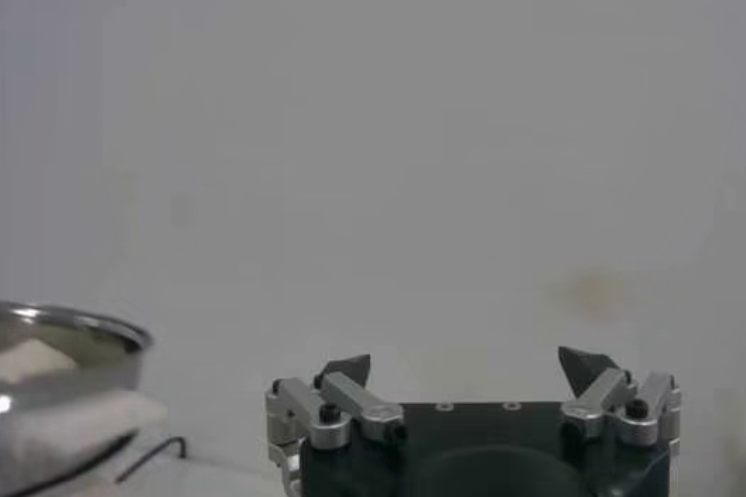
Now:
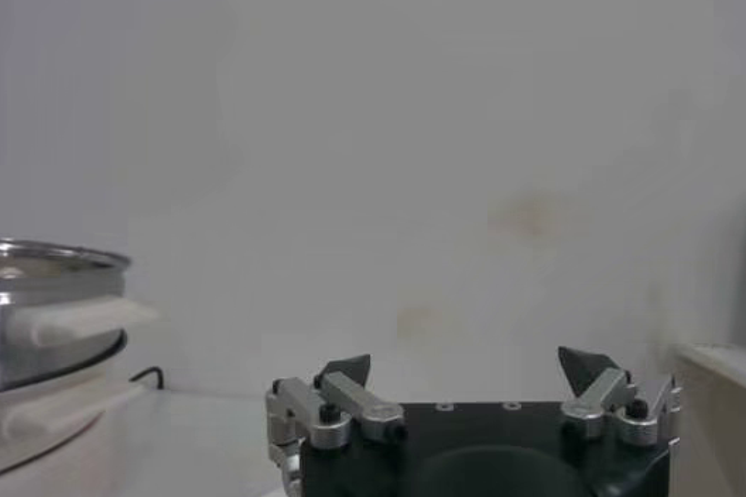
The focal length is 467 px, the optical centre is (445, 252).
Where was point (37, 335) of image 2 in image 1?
[21, 449]
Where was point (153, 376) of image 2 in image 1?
[175, 445]
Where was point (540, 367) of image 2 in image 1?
hidden
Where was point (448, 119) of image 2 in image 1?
[499, 187]
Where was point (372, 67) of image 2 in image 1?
[421, 132]
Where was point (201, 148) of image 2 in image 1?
[244, 209]
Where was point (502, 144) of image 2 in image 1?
[557, 216]
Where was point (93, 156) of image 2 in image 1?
[141, 213]
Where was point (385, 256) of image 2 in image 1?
[424, 331]
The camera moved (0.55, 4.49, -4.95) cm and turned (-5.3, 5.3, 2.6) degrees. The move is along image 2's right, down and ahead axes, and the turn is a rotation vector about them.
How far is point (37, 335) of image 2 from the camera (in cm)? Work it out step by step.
In image 1: (21, 449)
Lens distortion: small
Corrected for the turn = (21, 449) rotated by (5.3, -5.3, -2.6) degrees = (-37, 436)
Parallax in y = 436 - 335 = 101 px
Pixels from centre = 436 - 252 = 184 px
Depth = (focal length * move down - pixels from centre * move ahead) / parallax = (467 * 4.49 - 184 * (-4.95)) / 101 = (2096.83 - (-910.8)) / 101 = 3007.63 / 101 = 29.8 cm
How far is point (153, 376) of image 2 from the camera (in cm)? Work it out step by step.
In image 1: (175, 445)
Lens distortion: small
Corrected for the turn = (175, 445) rotated by (5.3, -5.3, -2.6) degrees = (134, 419)
Parallax in y = 419 - 376 = 43 px
Pixels from centre = 419 - 252 = 167 px
Depth = (focal length * move down - pixels from centre * move ahead) / parallax = (467 * 4.49 - 167 * (-4.95)) / 43 = (2096.83 - (-826.65)) / 43 = 2923.48 / 43 = 68.0 cm
